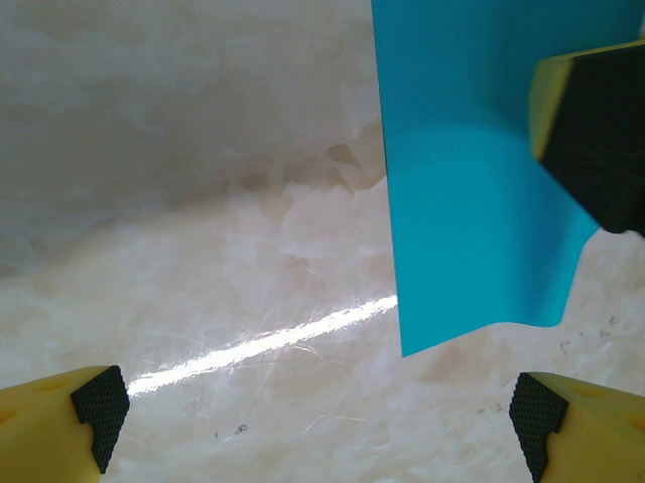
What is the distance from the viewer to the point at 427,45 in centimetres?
16.5

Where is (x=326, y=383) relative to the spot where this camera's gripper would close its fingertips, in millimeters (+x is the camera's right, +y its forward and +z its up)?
(4, 84, -28)

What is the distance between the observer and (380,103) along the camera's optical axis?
0.162 metres

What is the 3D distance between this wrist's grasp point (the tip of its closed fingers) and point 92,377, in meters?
0.049

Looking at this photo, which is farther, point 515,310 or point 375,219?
point 515,310

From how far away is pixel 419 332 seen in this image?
19.3 cm

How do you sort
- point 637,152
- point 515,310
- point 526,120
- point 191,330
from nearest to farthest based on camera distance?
point 637,152 → point 191,330 → point 526,120 → point 515,310

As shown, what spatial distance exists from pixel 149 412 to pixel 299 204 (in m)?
0.098

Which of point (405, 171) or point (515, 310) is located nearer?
point (405, 171)

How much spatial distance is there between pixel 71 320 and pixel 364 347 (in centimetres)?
11.8

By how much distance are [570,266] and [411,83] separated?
14.8cm

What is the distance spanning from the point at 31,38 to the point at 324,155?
0.099 metres

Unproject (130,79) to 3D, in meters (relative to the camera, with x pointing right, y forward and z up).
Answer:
(-0.060, 0.126, 0.053)

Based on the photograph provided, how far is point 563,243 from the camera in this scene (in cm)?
22.1

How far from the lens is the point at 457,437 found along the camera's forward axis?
21.9cm

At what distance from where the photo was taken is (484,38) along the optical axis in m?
0.175

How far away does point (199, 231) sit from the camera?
144 mm

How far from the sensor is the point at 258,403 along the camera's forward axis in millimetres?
167

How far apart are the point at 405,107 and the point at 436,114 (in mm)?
17

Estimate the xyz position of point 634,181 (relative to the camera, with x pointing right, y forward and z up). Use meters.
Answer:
(0.096, 0.118, 0.019)

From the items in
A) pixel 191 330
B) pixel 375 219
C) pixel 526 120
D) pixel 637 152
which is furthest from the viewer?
pixel 526 120

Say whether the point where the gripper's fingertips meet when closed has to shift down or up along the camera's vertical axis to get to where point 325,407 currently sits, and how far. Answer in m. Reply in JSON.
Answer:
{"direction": "down", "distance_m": 0.040}

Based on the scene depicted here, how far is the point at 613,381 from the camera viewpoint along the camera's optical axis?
10.60 inches

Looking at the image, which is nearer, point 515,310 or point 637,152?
point 637,152

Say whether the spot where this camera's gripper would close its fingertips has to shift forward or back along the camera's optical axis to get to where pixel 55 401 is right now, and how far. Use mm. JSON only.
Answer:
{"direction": "back", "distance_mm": 22}

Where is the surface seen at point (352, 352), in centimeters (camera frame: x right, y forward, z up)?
(1.7, 18.0, -4.9)

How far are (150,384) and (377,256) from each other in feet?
0.344
